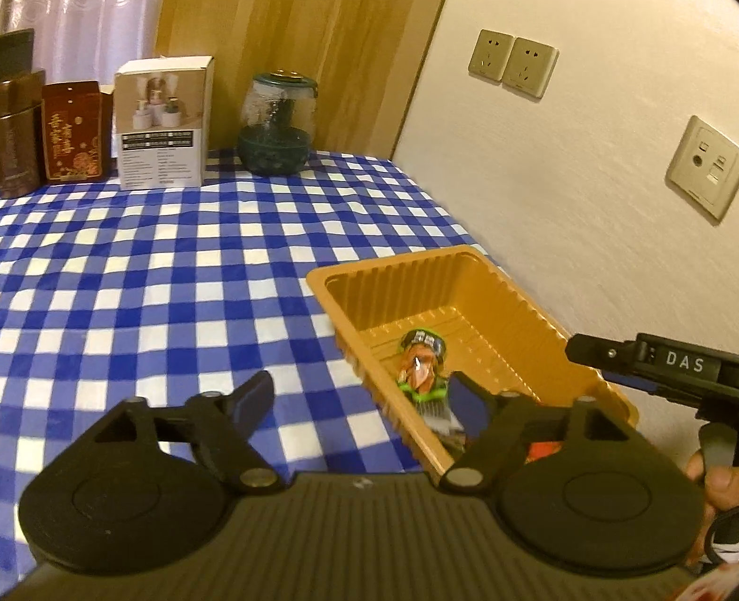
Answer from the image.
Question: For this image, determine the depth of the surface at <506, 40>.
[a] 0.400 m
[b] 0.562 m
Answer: [a] 0.400 m

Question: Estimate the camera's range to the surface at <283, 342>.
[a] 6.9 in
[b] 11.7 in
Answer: [b] 11.7 in

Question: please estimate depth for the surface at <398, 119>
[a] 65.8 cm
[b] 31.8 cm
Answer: [a] 65.8 cm

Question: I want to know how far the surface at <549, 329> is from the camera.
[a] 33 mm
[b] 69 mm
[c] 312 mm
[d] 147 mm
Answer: [c] 312 mm

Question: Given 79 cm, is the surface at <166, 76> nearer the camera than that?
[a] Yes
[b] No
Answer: [a] Yes

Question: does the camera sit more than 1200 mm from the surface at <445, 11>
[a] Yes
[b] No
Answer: [b] No

